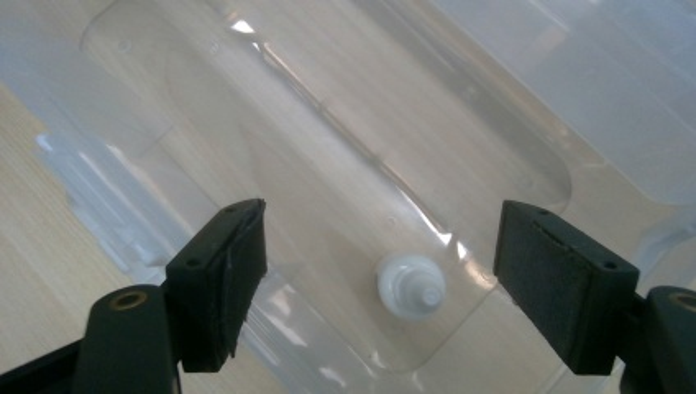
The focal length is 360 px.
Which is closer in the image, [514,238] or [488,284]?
[514,238]

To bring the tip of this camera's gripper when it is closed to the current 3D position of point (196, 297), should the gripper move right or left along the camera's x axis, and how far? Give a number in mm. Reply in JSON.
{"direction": "left", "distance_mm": 38}

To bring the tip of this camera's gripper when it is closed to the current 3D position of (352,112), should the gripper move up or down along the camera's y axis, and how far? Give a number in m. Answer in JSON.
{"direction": "up", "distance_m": 0.060}

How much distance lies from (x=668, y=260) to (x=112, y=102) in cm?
36.4

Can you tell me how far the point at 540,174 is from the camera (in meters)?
0.225

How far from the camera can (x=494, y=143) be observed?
22.7cm

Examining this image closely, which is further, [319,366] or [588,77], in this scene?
[588,77]

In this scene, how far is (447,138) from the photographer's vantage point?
227 mm

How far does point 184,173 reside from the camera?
22.3cm

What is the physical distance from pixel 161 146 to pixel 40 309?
12.0cm

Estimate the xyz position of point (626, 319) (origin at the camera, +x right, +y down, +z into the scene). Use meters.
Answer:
(0.054, 0.024, 0.068)

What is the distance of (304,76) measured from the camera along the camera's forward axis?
0.760ft

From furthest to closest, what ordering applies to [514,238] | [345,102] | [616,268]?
[345,102] → [514,238] → [616,268]

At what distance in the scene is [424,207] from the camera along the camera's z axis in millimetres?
221

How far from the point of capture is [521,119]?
0.229m

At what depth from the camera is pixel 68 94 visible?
9.02 inches

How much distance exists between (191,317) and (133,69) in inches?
8.76

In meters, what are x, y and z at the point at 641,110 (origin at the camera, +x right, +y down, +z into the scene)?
(0.191, -0.056, 0.231)

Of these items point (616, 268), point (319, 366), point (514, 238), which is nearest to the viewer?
point (616, 268)

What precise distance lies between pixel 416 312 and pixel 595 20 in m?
0.231

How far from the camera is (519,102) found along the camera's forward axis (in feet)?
0.757

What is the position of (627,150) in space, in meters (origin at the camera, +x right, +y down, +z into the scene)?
(0.180, -0.030, 0.227)

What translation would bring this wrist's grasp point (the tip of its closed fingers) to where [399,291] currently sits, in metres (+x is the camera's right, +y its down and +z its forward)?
(0.015, 0.037, 0.053)

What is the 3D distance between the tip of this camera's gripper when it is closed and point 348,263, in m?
0.110

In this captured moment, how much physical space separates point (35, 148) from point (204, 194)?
0.113 meters

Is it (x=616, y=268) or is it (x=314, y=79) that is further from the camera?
(x=314, y=79)

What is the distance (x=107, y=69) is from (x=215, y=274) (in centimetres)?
22.9
